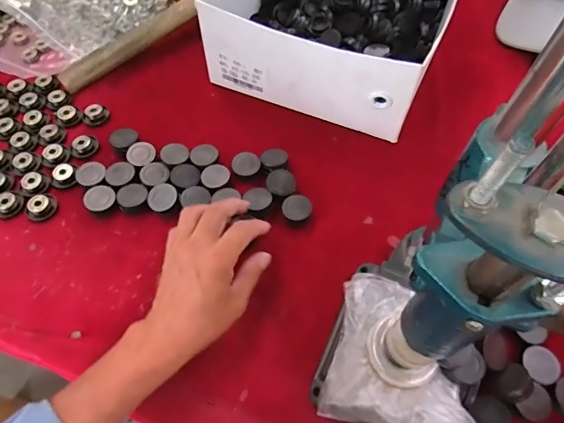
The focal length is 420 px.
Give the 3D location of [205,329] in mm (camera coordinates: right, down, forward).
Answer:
(-63, 98, 347)

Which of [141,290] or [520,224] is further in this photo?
[141,290]

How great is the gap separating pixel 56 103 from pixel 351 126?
37.9 cm

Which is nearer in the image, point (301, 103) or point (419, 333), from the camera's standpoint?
point (419, 333)

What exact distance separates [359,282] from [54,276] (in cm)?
31.2

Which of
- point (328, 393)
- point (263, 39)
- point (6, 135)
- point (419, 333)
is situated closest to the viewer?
point (419, 333)

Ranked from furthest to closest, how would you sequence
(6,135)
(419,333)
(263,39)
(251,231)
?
(6,135) > (263,39) > (251,231) > (419,333)

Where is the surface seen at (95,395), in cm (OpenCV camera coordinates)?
(-14.2, 14.0, 31.7)

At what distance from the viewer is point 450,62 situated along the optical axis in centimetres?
52.9

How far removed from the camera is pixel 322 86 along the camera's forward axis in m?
0.483

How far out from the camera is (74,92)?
542mm

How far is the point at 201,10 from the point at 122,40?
0.482ft

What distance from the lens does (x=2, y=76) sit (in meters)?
0.558

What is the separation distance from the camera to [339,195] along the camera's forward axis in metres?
0.485

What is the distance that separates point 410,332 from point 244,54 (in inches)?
14.58

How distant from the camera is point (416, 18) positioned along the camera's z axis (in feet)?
1.850

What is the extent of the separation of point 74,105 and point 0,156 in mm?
105

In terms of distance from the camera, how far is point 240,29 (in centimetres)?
46.4

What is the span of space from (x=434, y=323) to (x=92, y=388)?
0.851 feet

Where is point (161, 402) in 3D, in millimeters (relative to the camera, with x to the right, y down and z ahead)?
(-105, 167, 364)

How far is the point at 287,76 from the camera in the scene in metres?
0.491

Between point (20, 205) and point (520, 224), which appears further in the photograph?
point (20, 205)

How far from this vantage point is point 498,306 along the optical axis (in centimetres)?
20.1
